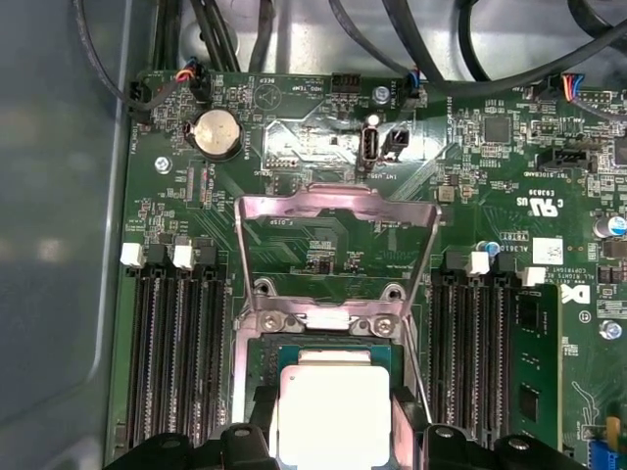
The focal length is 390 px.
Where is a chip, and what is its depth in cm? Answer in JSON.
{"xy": [497, 126], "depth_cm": 17.1}
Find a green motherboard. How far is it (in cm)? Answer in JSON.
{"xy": [466, 161], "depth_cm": 17.0}
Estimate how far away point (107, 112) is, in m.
0.158
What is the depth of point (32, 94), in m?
0.116
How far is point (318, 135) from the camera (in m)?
0.171
